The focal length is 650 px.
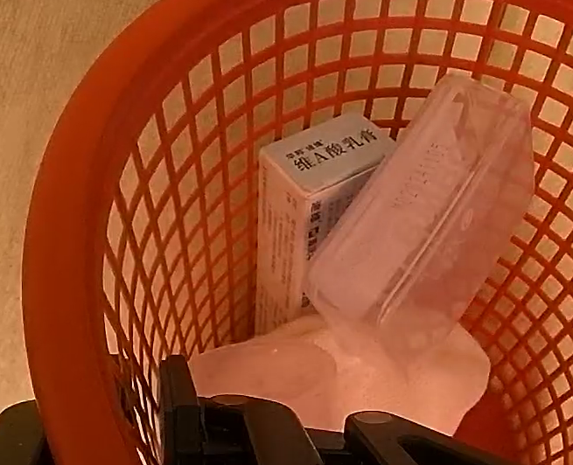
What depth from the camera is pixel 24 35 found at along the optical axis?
0.194m

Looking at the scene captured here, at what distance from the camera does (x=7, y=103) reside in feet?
0.644

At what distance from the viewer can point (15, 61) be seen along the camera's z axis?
0.195 m

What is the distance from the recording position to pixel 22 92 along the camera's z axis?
19.9 cm
